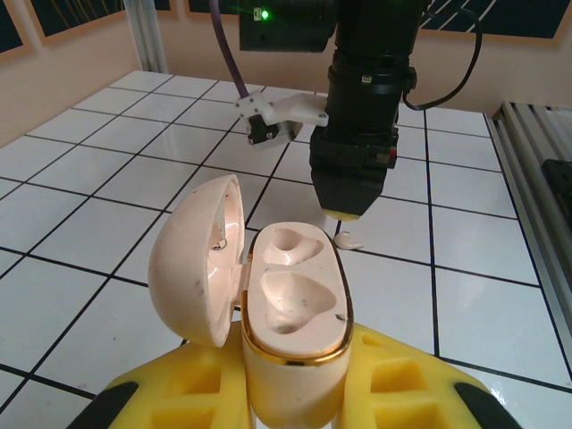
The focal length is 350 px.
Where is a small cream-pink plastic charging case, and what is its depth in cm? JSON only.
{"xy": [290, 288], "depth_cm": 8.0}
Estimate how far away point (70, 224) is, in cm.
39.1
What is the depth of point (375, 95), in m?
0.26
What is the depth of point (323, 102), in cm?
30.1
